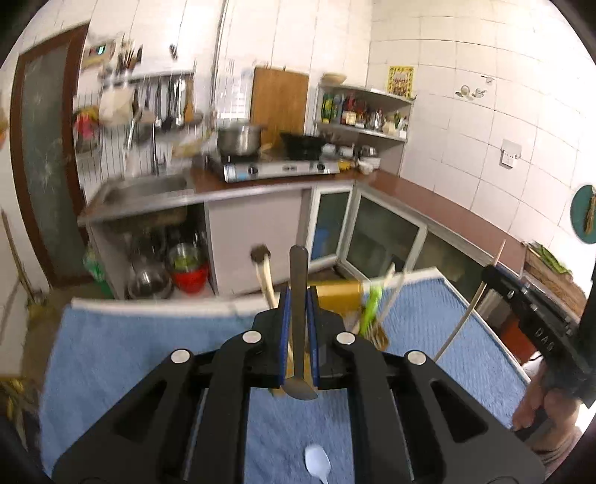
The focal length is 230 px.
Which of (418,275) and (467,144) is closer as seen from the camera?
(418,275)

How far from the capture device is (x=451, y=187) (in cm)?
133.5

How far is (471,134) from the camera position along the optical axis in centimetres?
108.9

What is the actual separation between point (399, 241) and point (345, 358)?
126.3 centimetres

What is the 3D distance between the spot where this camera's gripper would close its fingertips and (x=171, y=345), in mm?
345

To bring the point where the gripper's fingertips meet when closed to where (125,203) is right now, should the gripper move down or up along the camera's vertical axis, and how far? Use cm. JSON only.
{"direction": "up", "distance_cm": 18.1}

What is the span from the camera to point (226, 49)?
3.400ft

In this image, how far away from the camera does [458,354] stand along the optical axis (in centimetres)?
36.7

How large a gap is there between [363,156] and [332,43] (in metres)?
1.021

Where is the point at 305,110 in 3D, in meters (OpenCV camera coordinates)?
(0.056, -0.953, 1.537)

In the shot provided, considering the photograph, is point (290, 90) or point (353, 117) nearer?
point (290, 90)

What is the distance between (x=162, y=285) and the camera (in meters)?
1.127

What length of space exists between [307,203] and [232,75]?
97.3cm

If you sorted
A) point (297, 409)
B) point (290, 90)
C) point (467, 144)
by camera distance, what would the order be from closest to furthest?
point (297, 409), point (467, 144), point (290, 90)

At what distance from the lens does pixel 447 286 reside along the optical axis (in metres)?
0.573

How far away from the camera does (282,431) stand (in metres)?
0.243

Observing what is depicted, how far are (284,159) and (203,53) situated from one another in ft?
2.917

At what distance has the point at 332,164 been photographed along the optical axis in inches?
51.97

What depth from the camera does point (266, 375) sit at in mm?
65

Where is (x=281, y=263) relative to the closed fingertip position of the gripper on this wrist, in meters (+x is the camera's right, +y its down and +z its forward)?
(-0.107, 0.135, 1.368)

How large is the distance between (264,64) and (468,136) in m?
1.461

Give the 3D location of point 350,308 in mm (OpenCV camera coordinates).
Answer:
(76, 103, 315)

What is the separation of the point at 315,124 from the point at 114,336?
5.953ft

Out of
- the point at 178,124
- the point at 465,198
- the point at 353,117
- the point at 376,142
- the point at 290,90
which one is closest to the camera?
the point at 178,124

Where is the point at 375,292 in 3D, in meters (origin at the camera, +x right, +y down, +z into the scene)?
(0.106, 0.076, 0.295)

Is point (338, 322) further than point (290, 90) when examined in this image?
No

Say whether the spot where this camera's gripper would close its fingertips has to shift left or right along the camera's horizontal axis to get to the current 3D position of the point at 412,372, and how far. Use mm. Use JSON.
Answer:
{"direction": "right", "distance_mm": 38}
